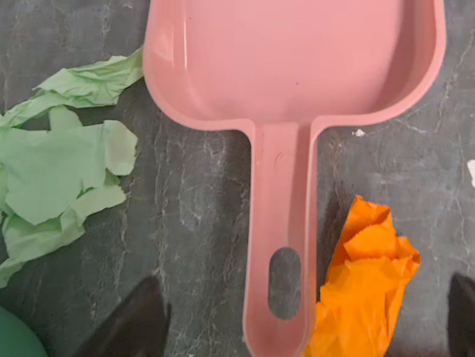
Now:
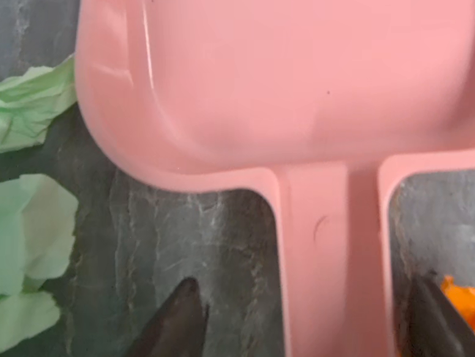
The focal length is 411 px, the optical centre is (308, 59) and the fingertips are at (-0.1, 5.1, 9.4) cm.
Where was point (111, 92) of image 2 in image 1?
[163, 70]
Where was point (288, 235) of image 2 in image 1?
[258, 160]
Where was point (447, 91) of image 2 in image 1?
[373, 85]
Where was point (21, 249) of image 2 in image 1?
[104, 161]
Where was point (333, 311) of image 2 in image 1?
[282, 209]
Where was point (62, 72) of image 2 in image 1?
[131, 59]
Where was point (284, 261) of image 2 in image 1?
[254, 174]
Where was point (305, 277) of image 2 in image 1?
[267, 186]
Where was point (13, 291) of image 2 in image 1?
[98, 184]
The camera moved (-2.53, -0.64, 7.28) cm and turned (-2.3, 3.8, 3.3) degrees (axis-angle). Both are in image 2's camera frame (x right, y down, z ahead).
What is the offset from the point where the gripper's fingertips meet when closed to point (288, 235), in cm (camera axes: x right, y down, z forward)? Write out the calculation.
In image 1: (258, 160)
Lens distortion: small
With the camera's turn undone = (258, 160) rotated by (2.3, -3.8, -3.3) degrees = (236, 147)
Parallax in y = 147 - 235 = -88 px
Pixels from centre = 147 - 59 = 88 px
Depth = (focal length * move down - pixels from centre * move ahead) / parallax = (411 * (-0.64) - 88 * 7.28) / (-88) = (-263.04 - 640.64) / (-88) = -903.68 / (-88) = 10.3 cm
Right of the camera ~ -0.5 cm
Down from the camera ~ 4.1 cm
From the fingertips = (right, down, depth) - fingertips = (-0.5, 4.1, 10.3) - (-0.1, 5.1, 9.4) = (-0.4, -1.0, 0.9) cm
Between the fingers? maybe
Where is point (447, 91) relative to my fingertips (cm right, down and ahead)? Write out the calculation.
In image 1: (373, 85)
Lens distortion: small
With the camera's turn undone = (373, 85) rotated by (2.3, -3.8, -3.3) degrees = (346, 65)
Parallax in x = 346 - 447 = -101 px
Pixels from centre = 346 - 308 = 38 px
Depth = (focal length * move right - pixels from centre * move ahead) / parallax = (411 * (-2.53) - 38 * 7.28) / (-101) = (-1039.83 - 276.64) / (-101) = -1316.47 / (-101) = 13.0 cm
Right of the camera = (x - centre x) * depth / focal length = (447 - 308) * 13.0 / 411 = 4.4 cm
Down from the camera = (y - centre y) * depth / focal length = (91 - 59) * 13.0 / 411 = 1.0 cm
From the fingertips = (right, down, depth) - fingertips = (4.4, 1.0, 13.0) - (-0.1, 5.1, 9.4) = (4.5, -4.1, 3.6) cm
Between the fingers? no
